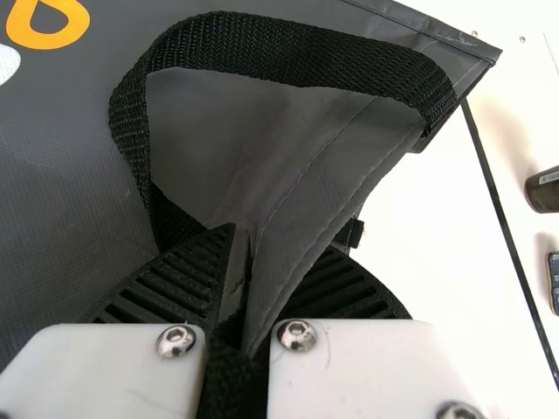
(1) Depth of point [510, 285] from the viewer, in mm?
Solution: roughly 456 millimetres
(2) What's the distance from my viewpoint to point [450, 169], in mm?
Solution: roughly 457 millimetres
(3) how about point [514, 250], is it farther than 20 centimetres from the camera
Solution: yes
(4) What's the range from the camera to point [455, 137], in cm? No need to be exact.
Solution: roughly 48 centimetres
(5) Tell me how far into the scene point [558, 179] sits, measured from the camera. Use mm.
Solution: roughly 469 millimetres
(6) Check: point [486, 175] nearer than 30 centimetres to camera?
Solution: no
